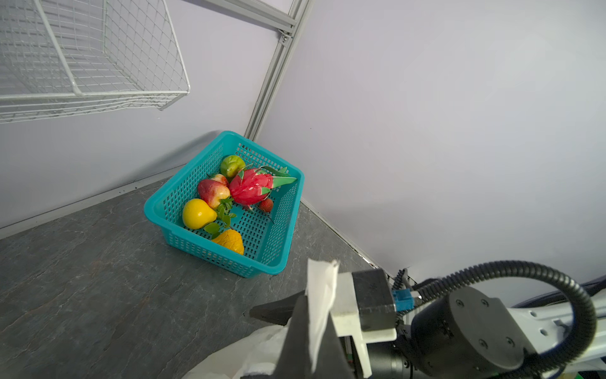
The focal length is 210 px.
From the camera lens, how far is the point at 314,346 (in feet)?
0.216

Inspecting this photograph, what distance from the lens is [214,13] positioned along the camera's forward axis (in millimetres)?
418

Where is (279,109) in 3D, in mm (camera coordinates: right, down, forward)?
(-95, -250, 738)

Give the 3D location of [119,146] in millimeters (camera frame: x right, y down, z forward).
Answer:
(-373, -74, 424)

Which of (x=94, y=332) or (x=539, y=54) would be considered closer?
(x=94, y=332)

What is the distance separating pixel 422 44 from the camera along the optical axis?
1.716ft

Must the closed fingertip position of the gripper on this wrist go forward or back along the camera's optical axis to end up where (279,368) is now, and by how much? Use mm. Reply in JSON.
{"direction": "back", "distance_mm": 33}

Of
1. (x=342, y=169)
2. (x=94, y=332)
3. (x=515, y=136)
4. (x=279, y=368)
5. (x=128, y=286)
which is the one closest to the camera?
(x=279, y=368)

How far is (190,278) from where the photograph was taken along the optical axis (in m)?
0.409

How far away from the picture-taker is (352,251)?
0.697m

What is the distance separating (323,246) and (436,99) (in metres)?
0.483

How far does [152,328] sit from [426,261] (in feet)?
2.426

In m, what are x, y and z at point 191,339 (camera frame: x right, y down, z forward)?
(-0.191, 0.236, 0.351)

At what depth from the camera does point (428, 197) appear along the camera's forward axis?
635 millimetres

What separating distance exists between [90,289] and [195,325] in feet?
0.549

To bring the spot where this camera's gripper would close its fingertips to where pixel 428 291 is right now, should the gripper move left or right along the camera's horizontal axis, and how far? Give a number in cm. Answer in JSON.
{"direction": "right", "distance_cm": 8.5}

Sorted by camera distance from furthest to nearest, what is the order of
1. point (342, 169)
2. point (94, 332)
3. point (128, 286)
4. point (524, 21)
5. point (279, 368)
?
point (342, 169) > point (524, 21) > point (128, 286) > point (94, 332) > point (279, 368)

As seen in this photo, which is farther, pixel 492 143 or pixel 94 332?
pixel 492 143

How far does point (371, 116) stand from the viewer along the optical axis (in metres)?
0.625

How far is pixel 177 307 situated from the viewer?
370mm

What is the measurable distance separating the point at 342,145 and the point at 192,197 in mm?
452

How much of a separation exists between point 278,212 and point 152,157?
332 millimetres

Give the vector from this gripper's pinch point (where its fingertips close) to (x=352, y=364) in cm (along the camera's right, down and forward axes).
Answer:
(3.7, 8.2, 7.6)

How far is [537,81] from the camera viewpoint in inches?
18.26

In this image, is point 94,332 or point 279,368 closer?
point 279,368

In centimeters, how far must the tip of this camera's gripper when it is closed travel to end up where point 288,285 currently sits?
44.3

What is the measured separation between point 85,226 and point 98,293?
0.124m
